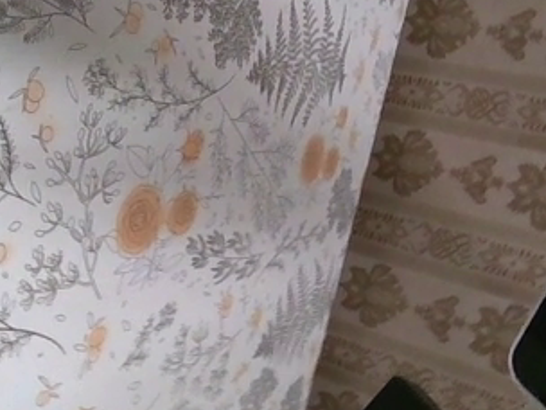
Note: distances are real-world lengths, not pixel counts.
Input: From the point at [60, 299], how far is the point at [347, 400]?
Output: Approximately 48.2 centimeters.
Input: Give me the depth of the point at [347, 400].
Output: Approximately 74.5 centimeters.
Input: What is the distance between the camera and the point at [539, 40]?
Output: Approximately 67.3 centimeters.
Input: What is the distance between the camera and the point at [286, 299]?
Output: Approximately 58.2 centimeters.
Input: please estimate depth for the point at [263, 71]
Output: Approximately 45.1 centimeters.
